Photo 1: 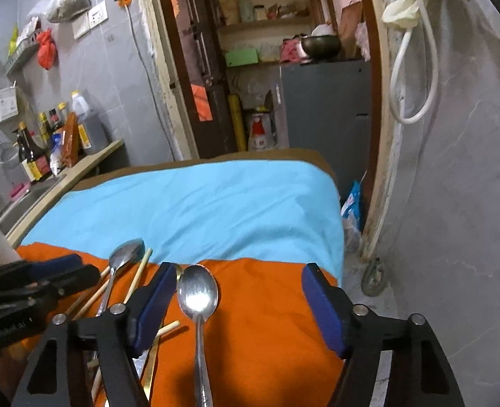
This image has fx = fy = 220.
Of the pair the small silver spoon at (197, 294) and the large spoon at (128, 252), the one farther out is the large spoon.
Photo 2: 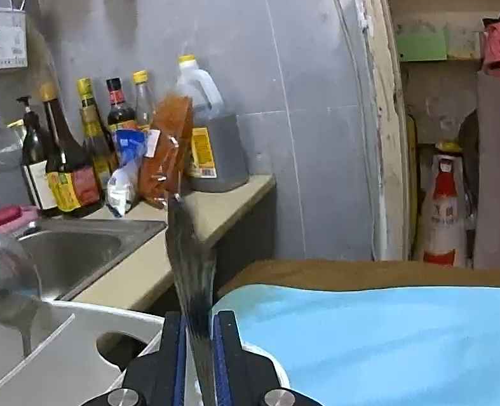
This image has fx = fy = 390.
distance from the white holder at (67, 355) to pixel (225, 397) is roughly 12.9 cm
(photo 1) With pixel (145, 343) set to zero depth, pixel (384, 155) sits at 59.5 cm.
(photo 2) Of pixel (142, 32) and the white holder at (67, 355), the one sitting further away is pixel (142, 32).
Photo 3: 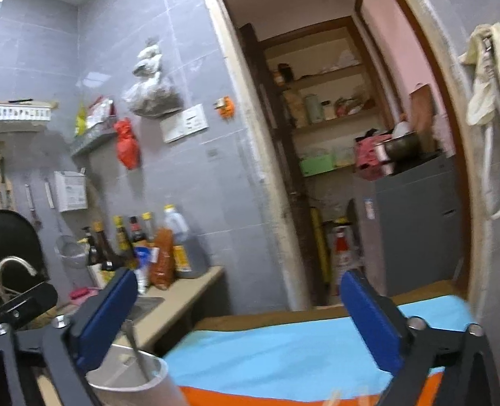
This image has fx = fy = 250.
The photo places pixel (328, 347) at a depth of 30.7 cm.
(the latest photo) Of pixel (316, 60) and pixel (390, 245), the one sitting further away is pixel (316, 60).
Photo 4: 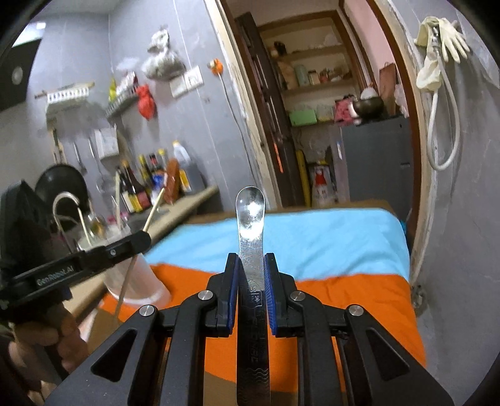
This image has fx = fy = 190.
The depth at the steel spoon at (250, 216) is 14.2 cm.
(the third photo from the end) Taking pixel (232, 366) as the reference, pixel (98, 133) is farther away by 67.6 cm.
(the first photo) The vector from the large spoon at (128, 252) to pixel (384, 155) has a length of 79.2 cm.
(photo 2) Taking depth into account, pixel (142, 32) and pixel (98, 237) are 44.0 cm apart.
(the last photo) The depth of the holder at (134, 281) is 23.0 cm.
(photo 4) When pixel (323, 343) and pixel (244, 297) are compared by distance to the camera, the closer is pixel (323, 343).
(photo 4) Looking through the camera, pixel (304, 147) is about 176.4 cm away.
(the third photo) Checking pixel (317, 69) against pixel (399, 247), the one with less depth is pixel (399, 247).
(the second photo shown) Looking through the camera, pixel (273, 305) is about 33.2 cm away.
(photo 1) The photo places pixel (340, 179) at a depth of 112.0 cm.
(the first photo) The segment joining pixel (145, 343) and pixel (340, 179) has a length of 120.1 cm.
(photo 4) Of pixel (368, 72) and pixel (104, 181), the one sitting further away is pixel (368, 72).
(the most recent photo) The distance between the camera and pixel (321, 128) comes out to 168.9 cm.
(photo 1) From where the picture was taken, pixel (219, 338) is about 13.2 cm away.
